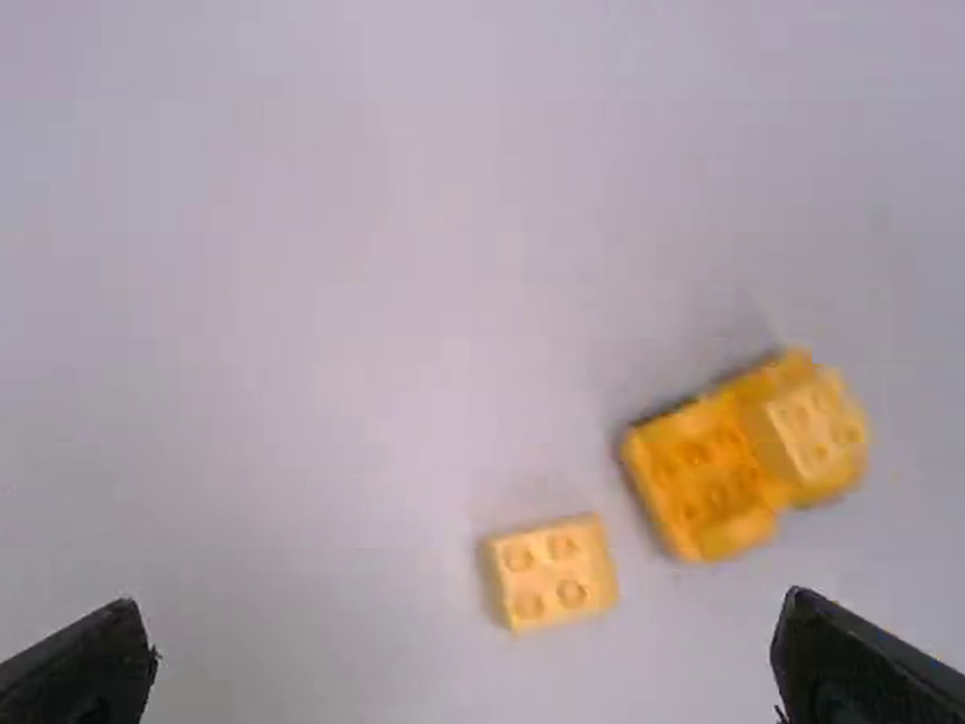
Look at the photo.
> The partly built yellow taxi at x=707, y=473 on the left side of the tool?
no
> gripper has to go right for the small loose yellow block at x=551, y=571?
yes
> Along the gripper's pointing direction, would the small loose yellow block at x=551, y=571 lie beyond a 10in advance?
no
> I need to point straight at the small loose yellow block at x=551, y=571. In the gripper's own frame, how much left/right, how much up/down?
right 0.032m, down 0.081m
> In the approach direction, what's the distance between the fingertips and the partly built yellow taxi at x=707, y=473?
0.134m
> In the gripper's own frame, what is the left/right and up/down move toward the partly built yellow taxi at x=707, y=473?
right 0.094m, down 0.060m
